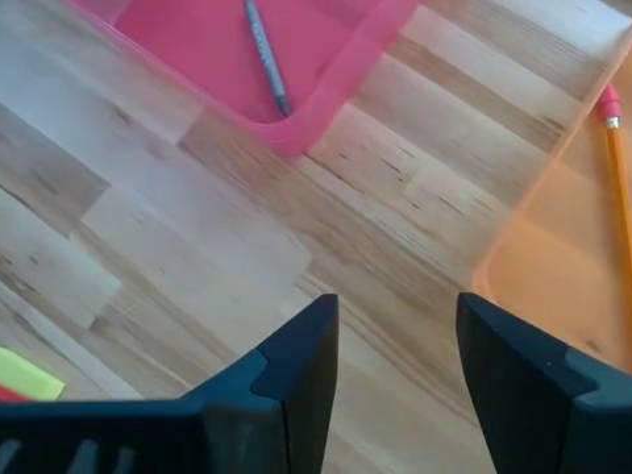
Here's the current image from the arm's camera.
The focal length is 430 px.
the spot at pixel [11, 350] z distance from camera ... 0.279 m.
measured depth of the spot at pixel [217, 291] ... 0.266 m.
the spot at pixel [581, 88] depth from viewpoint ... 0.264 m.
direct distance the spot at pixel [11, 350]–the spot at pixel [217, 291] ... 0.131 m.
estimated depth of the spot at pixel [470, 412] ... 0.238 m.
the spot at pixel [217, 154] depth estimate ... 0.282 m.
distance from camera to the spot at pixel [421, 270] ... 0.256 m.
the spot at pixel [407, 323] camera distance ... 0.251 m.
